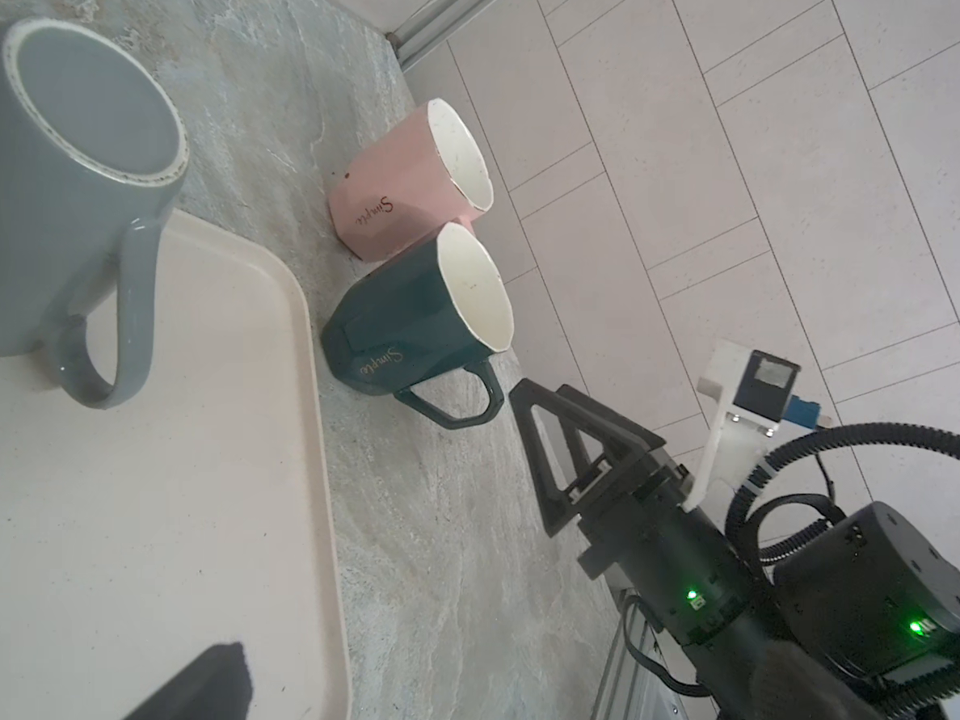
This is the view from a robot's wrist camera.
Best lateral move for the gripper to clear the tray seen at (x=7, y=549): right.
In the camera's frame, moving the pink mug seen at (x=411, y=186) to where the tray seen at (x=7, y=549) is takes 11.2 centimeters to the left, 17.7 centimeters down and 18.9 centimeters back.
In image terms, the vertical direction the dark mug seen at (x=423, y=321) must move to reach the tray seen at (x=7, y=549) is down.
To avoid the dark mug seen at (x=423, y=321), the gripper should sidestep right.
